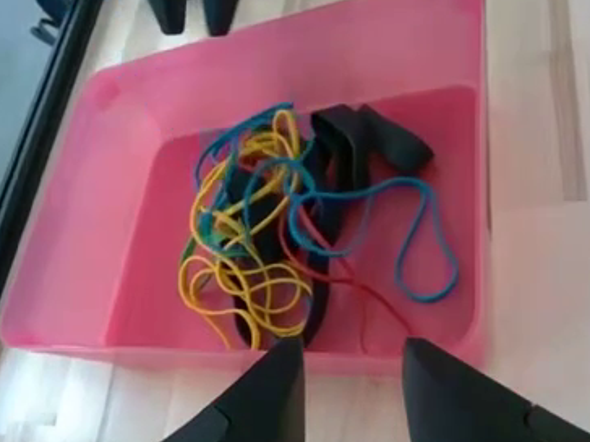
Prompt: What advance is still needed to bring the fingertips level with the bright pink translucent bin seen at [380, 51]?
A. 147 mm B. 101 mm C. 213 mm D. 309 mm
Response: C

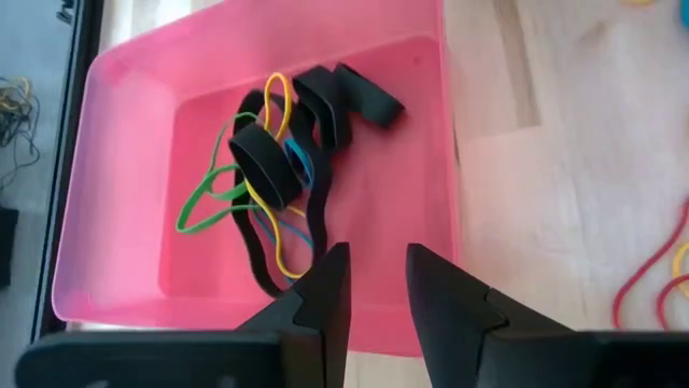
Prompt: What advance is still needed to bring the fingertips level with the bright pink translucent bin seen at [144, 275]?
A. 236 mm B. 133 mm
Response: B

